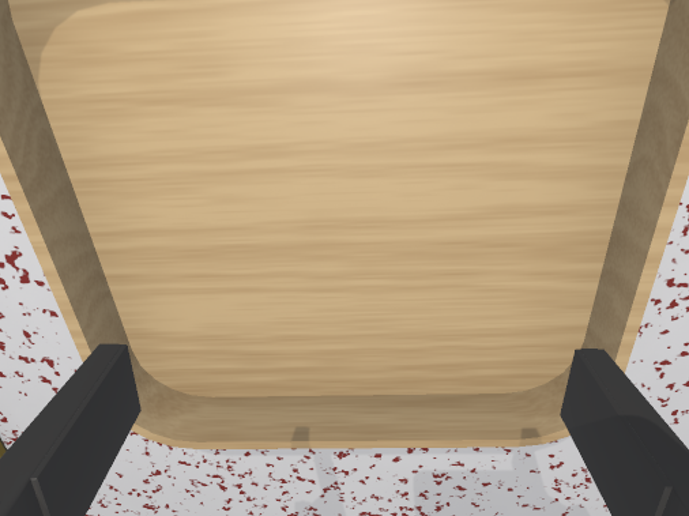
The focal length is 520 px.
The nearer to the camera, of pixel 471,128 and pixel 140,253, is pixel 471,128.
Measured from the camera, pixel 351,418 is two hundred seventy-nine millimetres away.
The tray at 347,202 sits two hundred twenty-eight millimetres from the camera.
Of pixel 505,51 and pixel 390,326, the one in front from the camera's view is pixel 505,51.
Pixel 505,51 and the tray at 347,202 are eighty-six millimetres apart.
